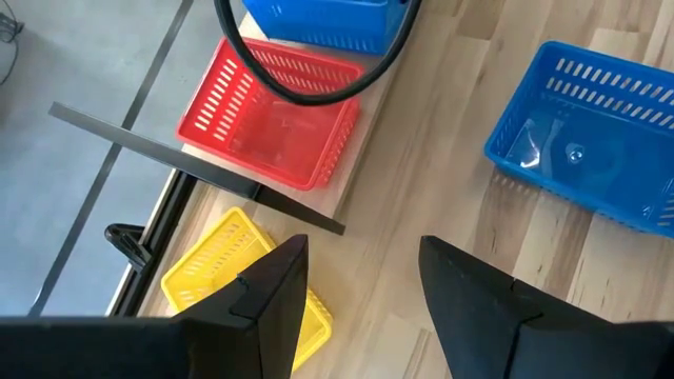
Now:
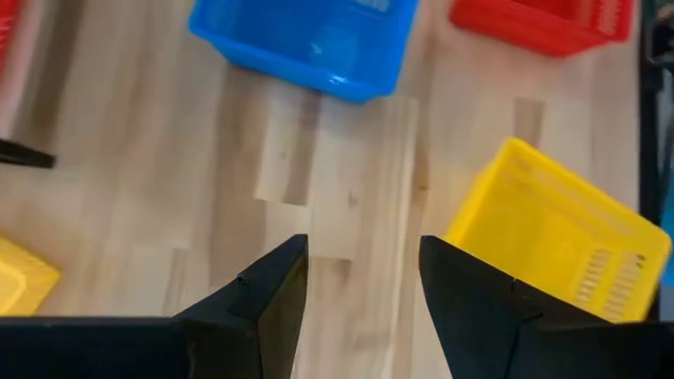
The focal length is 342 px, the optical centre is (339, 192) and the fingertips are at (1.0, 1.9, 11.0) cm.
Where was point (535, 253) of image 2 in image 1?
out of view
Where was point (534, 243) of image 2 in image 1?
out of view
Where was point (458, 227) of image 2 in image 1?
out of view
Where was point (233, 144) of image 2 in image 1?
[489, 245]
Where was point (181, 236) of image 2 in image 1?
[429, 318]
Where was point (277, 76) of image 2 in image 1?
[547, 190]
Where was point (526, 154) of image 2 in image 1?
out of view
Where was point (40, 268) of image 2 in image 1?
[326, 314]
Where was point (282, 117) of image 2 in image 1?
[544, 227]
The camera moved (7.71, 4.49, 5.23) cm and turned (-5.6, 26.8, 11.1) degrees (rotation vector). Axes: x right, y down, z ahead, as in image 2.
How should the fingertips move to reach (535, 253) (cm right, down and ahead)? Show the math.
Match in image 1: out of view, so can't triangulate
Estimated depth ≈ 31.4 cm
Right of the camera ≈ 18.2 cm
Down from the camera ≈ 5.6 cm
Offset = (right, down, depth) − fingertips = (18.2, 5.6, 31.4) − (1.0, 1.9, 11.0) = (17.2, 3.7, 20.4) cm
If I closed now, would that point be between the fingertips? no
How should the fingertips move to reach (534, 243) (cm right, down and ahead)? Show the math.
Match in image 1: out of view, so can't triangulate
Estimated depth ≈ 31.5 cm
Right of the camera = (x − centre x) × depth / focal length = (534 − 339) × 31.5 / 342 = 18.0 cm
Down from the camera = (y − centre y) × depth / focal length = (243 − 192) × 31.5 / 342 = 4.7 cm
Offset = (right, down, depth) − fingertips = (18.0, 4.7, 31.5) − (1.0, 1.9, 11.0) = (17.0, 2.8, 20.5) cm
If I closed now, would that point be between the fingertips? no
